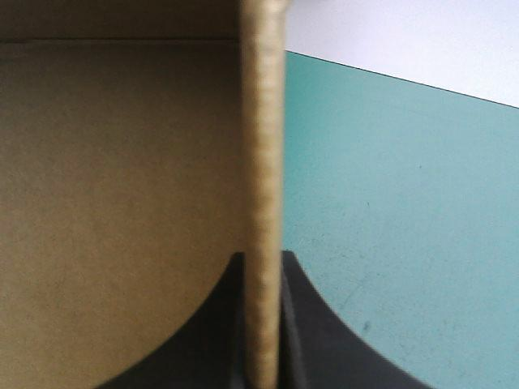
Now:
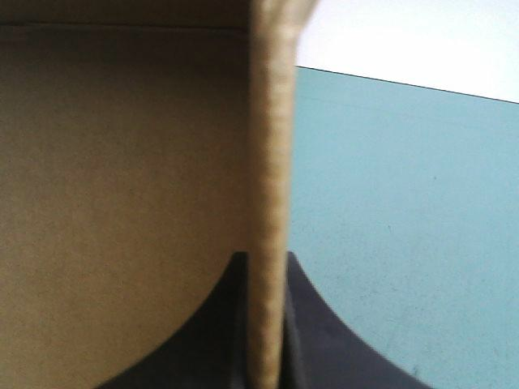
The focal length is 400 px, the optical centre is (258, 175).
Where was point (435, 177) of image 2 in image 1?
[421, 166]
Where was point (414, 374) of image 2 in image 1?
[365, 328]
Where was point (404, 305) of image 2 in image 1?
[367, 271]
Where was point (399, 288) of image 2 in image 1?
[366, 256]
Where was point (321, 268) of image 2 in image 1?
[300, 231]
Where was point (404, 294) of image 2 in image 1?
[369, 261]
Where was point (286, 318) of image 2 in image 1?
on the gripper
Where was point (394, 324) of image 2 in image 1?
[355, 285]
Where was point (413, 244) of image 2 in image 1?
[387, 221]
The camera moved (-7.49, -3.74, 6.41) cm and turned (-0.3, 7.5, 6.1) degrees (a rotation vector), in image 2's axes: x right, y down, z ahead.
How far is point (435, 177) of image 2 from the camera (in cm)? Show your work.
Match in image 1: (421, 166)
Lens distortion: small
With the camera's turn undone = (421, 166) rotated by (0.3, -7.5, -6.1) degrees = (361, 151)
Shift in x = 361 - 435 = -74 px
Pixels from centre = 361 - 258 = 103 px
Depth = (focal length * move right - pixels from centre * move ahead) / shift = (400 * (-7.49) - 103 * 6.41) / (-74) = (-2996 - 660.23) / (-74) = -3656.23 / (-74) = 49.4 cm
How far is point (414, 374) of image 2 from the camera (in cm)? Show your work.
Match in image 1: (365, 328)
Lens distortion: small
With the camera's turn undone = (365, 328) rotated by (0.3, -7.5, -6.1) degrees = (325, 312)
Shift in x = 325 - 414 = -89 px
Pixels from centre = 325 - 258 = 67 px
Depth = (focal length * move right - pixels from centre * move ahead) / shift = (400 * (-7.49) - 67 * 6.41) / (-89) = (-2996 - 429.47) / (-89) = -3425.47 / (-89) = 38.5 cm
